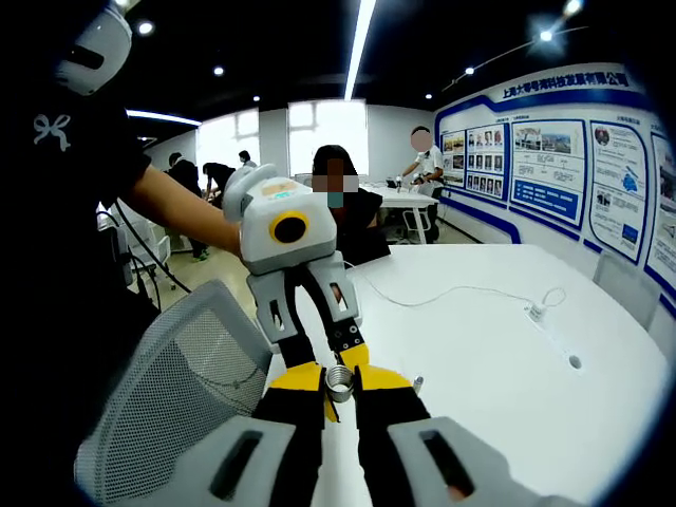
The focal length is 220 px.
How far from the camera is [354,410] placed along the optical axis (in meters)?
0.256

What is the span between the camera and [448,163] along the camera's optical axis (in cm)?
367.5

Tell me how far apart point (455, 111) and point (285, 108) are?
11.248 feet

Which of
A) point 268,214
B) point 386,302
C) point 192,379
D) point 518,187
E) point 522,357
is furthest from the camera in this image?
point 518,187

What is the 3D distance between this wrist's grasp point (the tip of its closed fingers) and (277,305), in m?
0.072

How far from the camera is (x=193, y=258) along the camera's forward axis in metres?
2.923

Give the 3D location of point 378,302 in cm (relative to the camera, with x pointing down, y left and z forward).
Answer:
(9.5, -8.5, 50.3)

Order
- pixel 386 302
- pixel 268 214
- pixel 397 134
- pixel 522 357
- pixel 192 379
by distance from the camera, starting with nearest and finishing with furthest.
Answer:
pixel 268 214 < pixel 192 379 < pixel 522 357 < pixel 386 302 < pixel 397 134

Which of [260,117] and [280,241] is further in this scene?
[260,117]

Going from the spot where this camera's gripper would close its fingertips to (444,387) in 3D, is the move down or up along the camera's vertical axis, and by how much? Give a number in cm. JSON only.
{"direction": "down", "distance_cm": 13.1}

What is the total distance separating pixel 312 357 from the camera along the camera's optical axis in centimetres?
14.5

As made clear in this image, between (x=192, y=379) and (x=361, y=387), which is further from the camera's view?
(x=192, y=379)

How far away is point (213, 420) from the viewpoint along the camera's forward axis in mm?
216

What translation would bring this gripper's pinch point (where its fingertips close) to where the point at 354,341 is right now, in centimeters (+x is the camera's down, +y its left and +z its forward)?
(-0.3, -0.5, 3.1)

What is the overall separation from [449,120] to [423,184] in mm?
2090

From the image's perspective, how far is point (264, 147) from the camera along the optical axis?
415.5 centimetres

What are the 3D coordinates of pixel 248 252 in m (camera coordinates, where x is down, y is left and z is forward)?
(-0.006, 0.069, 0.155)

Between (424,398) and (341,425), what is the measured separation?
0.404 ft

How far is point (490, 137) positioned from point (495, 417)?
3.413 m

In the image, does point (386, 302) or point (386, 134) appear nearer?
point (386, 302)

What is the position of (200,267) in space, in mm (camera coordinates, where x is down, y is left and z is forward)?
(88, 1919, 2590)

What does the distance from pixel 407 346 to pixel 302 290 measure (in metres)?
0.301

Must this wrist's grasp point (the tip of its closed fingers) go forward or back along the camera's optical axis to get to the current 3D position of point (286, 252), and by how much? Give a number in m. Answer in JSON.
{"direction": "forward", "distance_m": 0.042}

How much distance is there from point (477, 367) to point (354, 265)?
1.543ft

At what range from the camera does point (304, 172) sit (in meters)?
4.443

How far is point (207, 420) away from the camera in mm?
206

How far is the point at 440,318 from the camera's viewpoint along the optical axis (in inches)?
17.01
